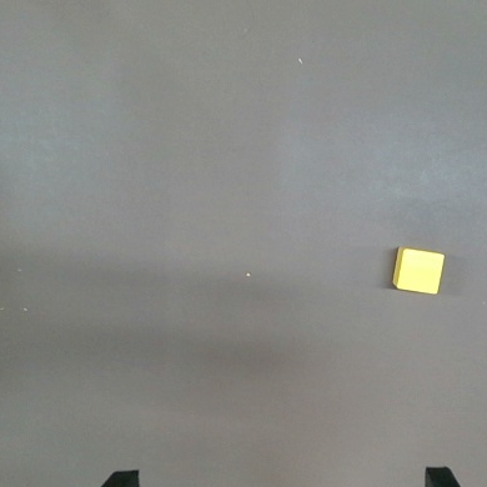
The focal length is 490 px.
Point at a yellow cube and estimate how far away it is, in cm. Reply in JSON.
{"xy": [418, 267], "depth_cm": 58.7}
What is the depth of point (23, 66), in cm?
61.0
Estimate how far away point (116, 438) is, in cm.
69.3
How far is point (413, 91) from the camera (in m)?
0.596
